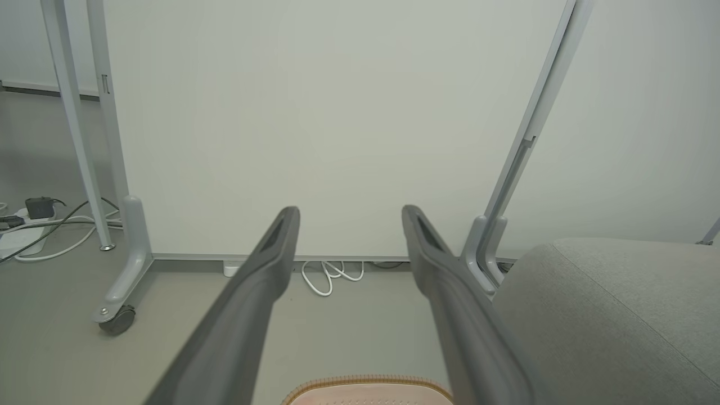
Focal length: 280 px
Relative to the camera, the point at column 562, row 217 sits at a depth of 922 mm.
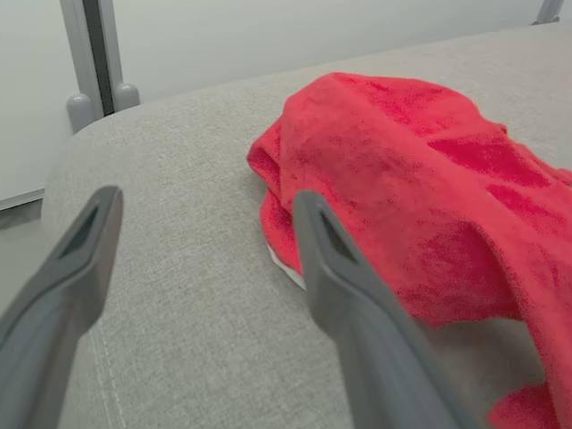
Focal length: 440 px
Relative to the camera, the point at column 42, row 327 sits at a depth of 67 mm.
